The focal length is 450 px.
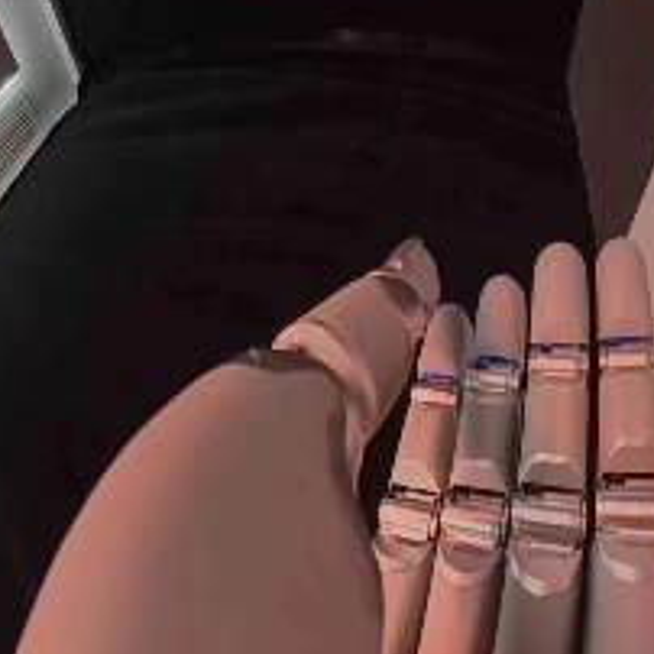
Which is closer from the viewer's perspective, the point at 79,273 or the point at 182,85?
the point at 79,273

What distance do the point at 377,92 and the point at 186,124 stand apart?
52.4cm

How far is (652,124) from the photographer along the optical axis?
1.081ft

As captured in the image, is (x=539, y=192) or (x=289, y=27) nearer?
(x=539, y=192)

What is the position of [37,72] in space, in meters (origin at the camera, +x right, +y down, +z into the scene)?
(-1.012, -0.766, 1.291)

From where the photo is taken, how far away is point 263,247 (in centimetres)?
87.4

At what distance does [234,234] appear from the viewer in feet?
2.96

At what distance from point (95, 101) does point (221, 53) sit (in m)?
0.47

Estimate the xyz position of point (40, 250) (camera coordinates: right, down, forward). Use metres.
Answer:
(-0.736, -0.183, 0.994)

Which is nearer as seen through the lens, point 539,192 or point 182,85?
point 539,192

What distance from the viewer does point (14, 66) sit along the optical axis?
4.035 ft

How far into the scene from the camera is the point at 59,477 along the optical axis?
2.197 feet

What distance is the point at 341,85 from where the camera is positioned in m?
1.16

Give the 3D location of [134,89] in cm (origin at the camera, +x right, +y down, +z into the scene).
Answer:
(-64.8, -67.3, 136.1)

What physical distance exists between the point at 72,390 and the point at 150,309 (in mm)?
200

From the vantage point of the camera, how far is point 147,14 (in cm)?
131.7

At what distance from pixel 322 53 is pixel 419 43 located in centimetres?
29.1

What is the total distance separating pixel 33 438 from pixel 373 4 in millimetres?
1231

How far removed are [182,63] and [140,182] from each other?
1.786 feet

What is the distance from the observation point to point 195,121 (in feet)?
3.82

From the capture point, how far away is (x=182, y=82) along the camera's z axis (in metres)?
1.31
